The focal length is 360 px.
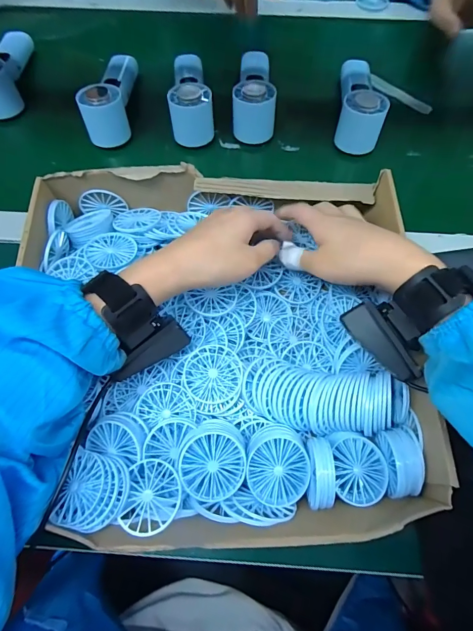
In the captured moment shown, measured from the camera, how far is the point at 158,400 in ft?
1.01

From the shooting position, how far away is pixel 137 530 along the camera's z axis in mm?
254

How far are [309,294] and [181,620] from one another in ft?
1.16

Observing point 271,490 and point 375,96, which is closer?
point 271,490

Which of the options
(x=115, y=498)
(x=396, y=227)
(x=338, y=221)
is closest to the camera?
(x=115, y=498)

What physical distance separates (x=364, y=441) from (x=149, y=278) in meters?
0.22

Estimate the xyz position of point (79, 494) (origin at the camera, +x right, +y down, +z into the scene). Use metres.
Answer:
(-0.116, 0.132, 0.265)

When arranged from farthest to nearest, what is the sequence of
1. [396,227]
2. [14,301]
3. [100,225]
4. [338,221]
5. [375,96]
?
[375,96] → [100,225] → [396,227] → [338,221] → [14,301]

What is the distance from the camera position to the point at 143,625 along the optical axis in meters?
0.36

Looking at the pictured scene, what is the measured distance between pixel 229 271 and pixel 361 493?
0.21 m

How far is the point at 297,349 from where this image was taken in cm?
34.3

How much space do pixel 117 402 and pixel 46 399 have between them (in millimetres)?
90

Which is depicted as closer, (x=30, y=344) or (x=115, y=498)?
(x=30, y=344)

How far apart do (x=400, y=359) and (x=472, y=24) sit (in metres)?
0.52

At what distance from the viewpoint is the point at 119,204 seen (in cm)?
39.5

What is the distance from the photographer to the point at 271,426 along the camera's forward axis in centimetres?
30.4

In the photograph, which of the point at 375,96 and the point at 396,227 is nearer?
the point at 396,227

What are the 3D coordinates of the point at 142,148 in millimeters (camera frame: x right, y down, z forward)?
(-129, -229, 494)

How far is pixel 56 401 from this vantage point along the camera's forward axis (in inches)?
9.26

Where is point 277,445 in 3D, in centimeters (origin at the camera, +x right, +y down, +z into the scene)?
(3.2, 10.3, 28.4)

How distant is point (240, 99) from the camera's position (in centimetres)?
43.5

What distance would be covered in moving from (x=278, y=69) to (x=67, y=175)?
58.8cm

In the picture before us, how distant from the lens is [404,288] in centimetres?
26.0
